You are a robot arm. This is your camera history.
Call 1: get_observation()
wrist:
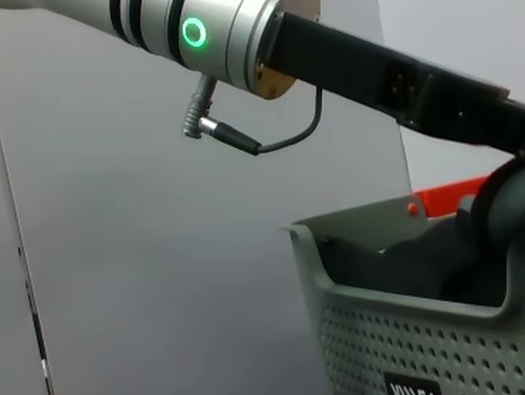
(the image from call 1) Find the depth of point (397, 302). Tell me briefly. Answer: It's 447 mm away.
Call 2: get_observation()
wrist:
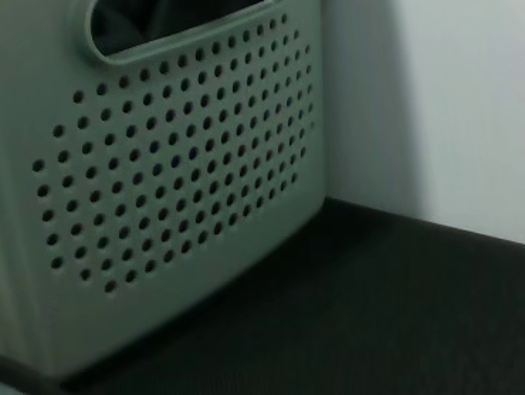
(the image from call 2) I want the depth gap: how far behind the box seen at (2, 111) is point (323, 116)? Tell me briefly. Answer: Just about 173 mm.
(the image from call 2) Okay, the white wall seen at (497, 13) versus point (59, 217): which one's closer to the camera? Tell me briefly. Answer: Point (59, 217), I think.
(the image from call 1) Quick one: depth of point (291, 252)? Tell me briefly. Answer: About 870 mm.
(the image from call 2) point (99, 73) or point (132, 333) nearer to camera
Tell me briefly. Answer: Point (99, 73) is the nearer one.
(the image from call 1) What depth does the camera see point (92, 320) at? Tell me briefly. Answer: The depth is 775 mm.
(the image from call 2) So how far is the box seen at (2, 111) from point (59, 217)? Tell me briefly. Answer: My estimate is 48 mm.
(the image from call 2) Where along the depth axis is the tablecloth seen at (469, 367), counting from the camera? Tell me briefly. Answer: I'd estimate 336 mm.
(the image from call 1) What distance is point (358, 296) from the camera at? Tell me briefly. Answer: 489 mm or so.
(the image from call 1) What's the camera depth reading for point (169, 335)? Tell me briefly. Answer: About 807 mm.
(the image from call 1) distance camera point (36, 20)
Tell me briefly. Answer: That's 758 mm.
